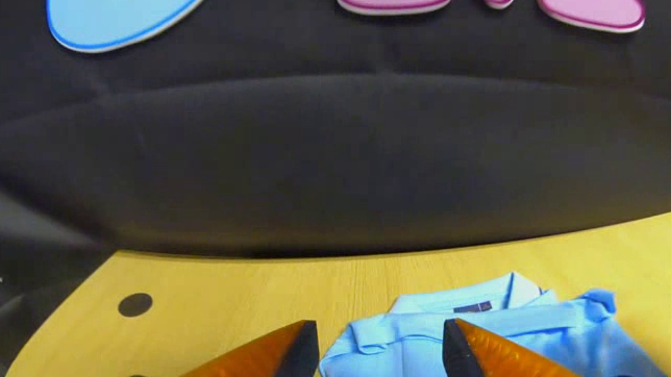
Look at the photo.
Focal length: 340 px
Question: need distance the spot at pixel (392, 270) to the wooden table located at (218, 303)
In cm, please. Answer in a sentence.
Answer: A straight line from the spot at pixel (392, 270) to the wooden table located at (218, 303) would be 21.6 cm long.

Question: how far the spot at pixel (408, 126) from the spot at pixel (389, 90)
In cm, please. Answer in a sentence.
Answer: A string stretched from the spot at pixel (408, 126) to the spot at pixel (389, 90) would measure 4.6 cm.

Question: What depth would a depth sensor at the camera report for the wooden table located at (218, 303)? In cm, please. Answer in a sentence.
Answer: The photo places the wooden table located at (218, 303) at a depth of 35.8 cm.

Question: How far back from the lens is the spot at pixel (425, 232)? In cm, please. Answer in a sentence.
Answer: Seen from the camera, the spot at pixel (425, 232) lies at a depth of 39.0 cm.

